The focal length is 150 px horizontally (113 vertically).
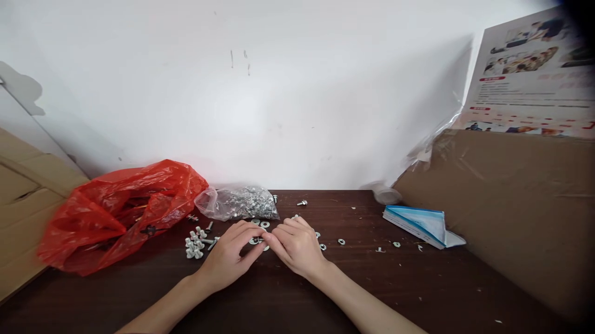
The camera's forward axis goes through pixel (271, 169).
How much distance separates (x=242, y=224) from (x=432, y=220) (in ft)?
1.34

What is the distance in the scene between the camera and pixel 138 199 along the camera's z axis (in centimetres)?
42.2

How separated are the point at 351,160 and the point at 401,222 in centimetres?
23.5

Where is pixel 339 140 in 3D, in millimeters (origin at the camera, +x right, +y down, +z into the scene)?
(176, -100, 388)

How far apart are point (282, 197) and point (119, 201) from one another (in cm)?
39.4

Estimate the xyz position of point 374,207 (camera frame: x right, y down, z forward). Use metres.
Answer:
(0.302, 0.149, 0.442)

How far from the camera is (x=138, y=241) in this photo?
0.879 feet

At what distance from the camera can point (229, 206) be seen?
0.41 meters

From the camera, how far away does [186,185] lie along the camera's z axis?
31.9cm

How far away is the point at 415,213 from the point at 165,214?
21.39 inches

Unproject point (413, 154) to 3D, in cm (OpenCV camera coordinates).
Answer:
(41.4, -5.8, 43.8)

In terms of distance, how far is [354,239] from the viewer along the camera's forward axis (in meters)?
0.33

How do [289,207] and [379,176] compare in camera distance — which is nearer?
[289,207]

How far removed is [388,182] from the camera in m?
0.52

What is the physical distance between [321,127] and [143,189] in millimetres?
550

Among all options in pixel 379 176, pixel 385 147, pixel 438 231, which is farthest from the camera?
pixel 379 176

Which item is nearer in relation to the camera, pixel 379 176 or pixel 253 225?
pixel 253 225

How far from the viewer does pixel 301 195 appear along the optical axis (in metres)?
0.47

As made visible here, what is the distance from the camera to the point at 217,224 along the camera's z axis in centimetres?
35.0

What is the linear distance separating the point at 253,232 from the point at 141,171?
0.965 ft

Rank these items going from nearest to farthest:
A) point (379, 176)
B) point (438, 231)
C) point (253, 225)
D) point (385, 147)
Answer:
point (253, 225), point (438, 231), point (385, 147), point (379, 176)

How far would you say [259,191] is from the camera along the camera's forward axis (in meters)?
0.41

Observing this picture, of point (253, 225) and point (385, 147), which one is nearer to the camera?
point (253, 225)
